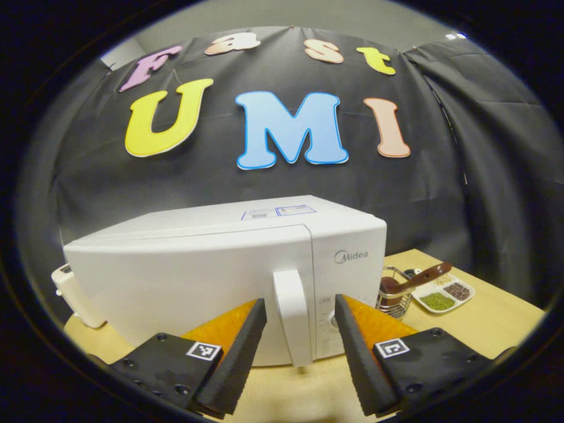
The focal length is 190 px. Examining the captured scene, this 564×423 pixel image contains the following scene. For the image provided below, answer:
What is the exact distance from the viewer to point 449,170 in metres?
0.609

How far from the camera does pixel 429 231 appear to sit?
0.616m

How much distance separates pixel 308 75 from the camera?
53.8cm

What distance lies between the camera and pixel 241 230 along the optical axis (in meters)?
0.161

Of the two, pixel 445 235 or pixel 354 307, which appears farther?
pixel 445 235

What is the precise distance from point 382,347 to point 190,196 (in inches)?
23.47

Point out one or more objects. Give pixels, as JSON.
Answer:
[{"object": "handle", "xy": [293, 317]}, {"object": "worktop", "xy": [486, 323]}]

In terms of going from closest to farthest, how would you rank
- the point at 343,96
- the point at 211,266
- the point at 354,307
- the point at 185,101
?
the point at 354,307 → the point at 211,266 → the point at 185,101 → the point at 343,96

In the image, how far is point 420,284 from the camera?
0.193m

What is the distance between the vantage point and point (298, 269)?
0.497 feet

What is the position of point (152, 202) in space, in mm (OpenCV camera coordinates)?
(-424, -36, 507)

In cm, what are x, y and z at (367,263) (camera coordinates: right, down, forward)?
(8.0, 5.6, 15.8)

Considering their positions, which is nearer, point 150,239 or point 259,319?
point 259,319

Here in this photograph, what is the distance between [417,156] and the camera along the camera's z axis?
0.606 metres

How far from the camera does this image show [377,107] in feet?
1.919

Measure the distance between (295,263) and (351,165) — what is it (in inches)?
21.35

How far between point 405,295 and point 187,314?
333 mm

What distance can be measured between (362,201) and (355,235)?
0.499 m
